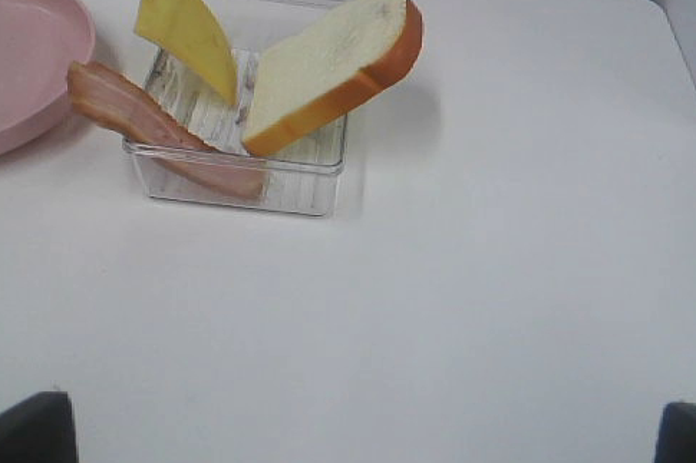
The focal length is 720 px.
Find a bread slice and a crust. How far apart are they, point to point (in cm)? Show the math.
Bread slice: at (332, 66), depth ≈ 45.1 cm
Crust: at (398, 59), depth ≈ 42.7 cm
Difference across the image ≈ 4.1 cm
Depth difference = 45.1 - 42.7 = 2.4 cm
Straight-line distance = √(difference across the image² + depth difference²) = √(4.1² + 2.4²) = 4.8 cm
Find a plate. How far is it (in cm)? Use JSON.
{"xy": [0, 33], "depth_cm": 53.5}
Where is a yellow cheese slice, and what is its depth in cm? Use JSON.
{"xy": [175, 19], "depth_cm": 49.1}
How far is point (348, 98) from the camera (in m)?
0.44
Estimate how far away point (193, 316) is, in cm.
40.5
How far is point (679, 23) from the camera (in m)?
0.62
